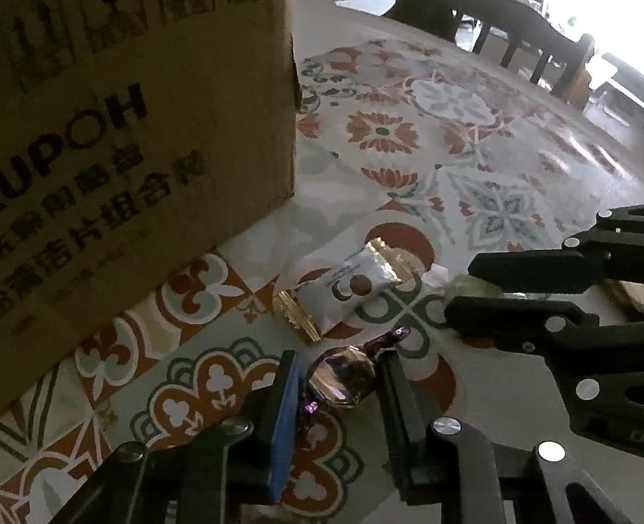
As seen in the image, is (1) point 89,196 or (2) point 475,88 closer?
(1) point 89,196

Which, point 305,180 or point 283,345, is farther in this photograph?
point 305,180

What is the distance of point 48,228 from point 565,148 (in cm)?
34.1

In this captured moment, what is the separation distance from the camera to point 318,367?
0.113 m

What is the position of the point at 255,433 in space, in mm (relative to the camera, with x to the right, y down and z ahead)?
(-17, 41, 77)

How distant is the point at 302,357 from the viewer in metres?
0.135

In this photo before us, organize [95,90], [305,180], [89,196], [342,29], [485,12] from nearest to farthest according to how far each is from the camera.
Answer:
[95,90], [89,196], [305,180], [342,29], [485,12]

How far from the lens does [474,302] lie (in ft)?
0.397

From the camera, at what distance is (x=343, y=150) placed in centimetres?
21.1

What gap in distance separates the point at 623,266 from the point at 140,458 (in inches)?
6.48

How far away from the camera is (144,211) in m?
0.116

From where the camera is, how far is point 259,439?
0.245 feet

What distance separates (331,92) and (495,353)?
0.224 metres

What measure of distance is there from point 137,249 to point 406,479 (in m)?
0.122

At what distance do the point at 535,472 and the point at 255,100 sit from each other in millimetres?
141

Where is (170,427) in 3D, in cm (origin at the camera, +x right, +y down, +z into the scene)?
(-6.0, 6.3, 11.6)

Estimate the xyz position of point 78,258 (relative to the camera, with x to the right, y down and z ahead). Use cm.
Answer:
(-8.9, -0.2, 10.5)

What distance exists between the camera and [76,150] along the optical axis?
0.080 meters

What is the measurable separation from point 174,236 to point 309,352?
7.3 centimetres

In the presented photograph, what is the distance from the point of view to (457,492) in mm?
53

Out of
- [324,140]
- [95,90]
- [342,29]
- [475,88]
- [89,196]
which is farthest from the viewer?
[342,29]

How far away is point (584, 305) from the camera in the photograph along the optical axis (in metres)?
0.148

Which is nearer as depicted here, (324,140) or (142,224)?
(142,224)
